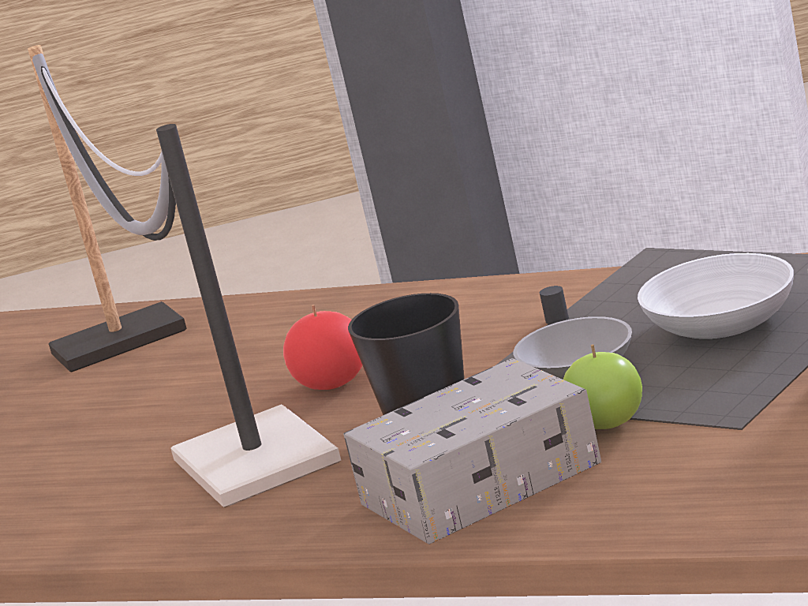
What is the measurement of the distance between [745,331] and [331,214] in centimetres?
349.8

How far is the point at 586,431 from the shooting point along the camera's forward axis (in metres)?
1.714

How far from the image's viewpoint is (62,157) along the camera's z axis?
2.127 m

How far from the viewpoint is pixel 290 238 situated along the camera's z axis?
17.185 ft

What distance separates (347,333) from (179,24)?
342.2 cm

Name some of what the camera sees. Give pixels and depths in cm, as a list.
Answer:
- cup (409,347): 178.8 cm
- cap (554,304): 199.0 cm

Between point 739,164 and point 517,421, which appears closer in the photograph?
point 517,421

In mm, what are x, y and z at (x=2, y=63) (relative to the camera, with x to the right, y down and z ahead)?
(-922, -550, 5265)

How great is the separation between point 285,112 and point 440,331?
3.620 meters

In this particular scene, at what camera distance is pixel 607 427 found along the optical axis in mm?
1762

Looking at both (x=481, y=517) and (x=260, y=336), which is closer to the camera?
(x=481, y=517)

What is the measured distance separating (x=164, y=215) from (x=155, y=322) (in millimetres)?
338

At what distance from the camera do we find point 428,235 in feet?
12.698

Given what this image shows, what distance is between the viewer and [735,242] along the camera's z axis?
3.852 m

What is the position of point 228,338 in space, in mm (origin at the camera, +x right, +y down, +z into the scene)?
(-140, 29, 1823)

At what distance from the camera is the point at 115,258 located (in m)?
5.388

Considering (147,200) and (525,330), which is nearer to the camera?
(525,330)

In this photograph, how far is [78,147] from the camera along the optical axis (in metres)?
2.060
